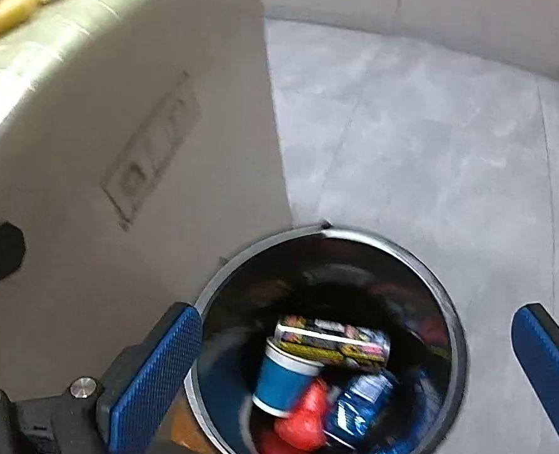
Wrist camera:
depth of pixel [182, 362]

about 0.105 m

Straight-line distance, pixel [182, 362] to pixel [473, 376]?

about 0.971 m

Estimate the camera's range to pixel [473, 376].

about 0.847 m

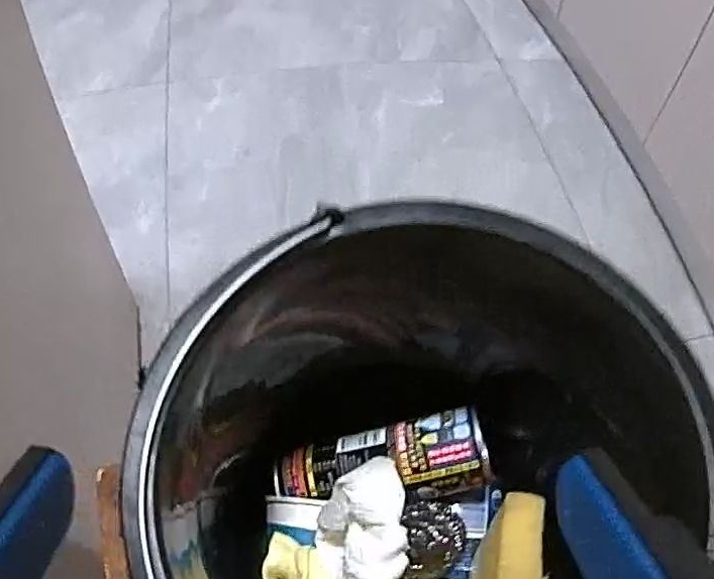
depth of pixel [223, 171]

about 1.142 m

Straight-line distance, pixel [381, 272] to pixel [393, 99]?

about 1.076 m

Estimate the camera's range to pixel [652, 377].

about 0.251 m

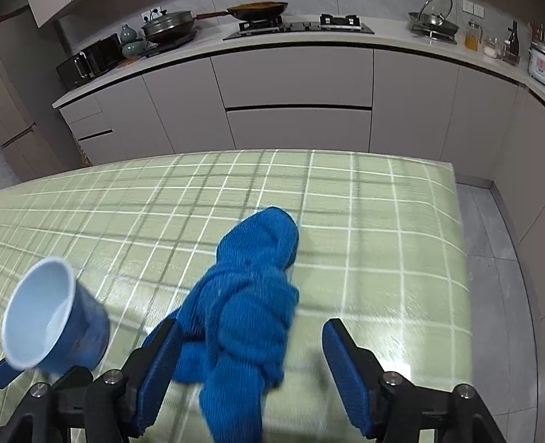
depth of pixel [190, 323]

about 0.136 m

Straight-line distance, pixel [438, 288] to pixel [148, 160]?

about 0.317 m

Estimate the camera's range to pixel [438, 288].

about 0.149 m

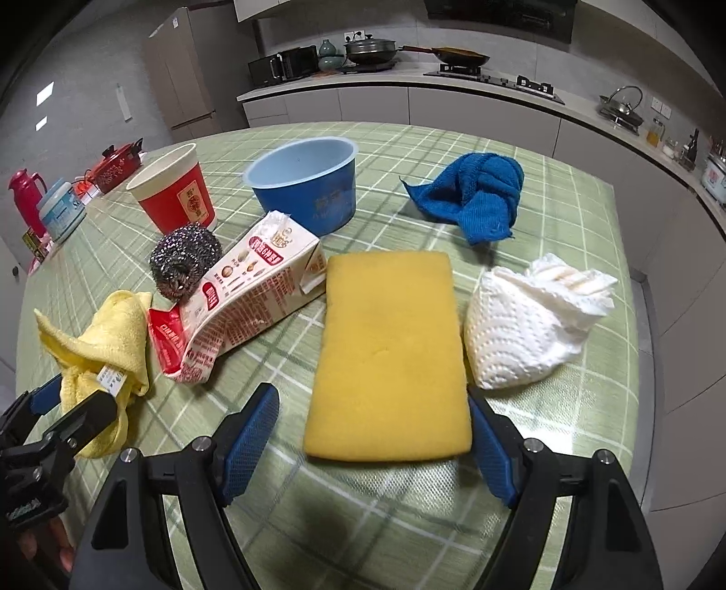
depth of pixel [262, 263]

about 0.133 m

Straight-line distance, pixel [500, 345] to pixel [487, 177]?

about 0.126 m

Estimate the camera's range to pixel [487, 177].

about 0.164 m

